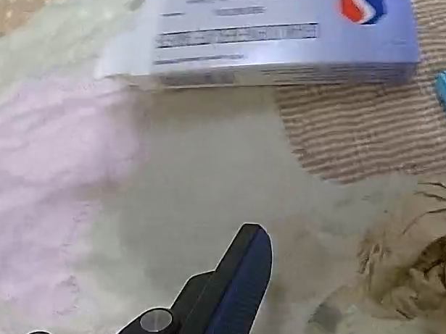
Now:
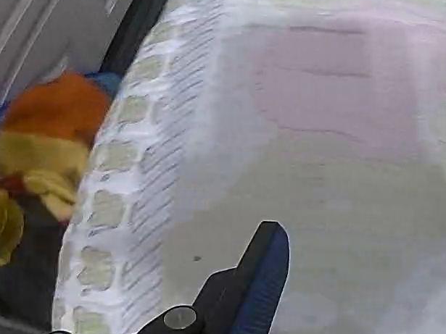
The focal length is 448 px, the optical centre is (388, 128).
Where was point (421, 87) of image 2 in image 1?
[52, 204]
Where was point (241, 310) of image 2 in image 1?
on the gripper
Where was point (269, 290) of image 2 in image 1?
on the gripper
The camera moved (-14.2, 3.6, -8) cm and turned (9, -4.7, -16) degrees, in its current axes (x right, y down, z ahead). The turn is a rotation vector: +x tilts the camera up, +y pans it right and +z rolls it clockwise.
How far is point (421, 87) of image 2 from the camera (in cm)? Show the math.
Same point in image 1: (52, 204)
Lens distortion: too large to triangulate
Depth by eye ≈ 22.4 cm
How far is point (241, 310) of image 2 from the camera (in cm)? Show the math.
Same point in image 1: it moves with the camera, so can't triangulate
Depth by eye ≈ 8.1 cm
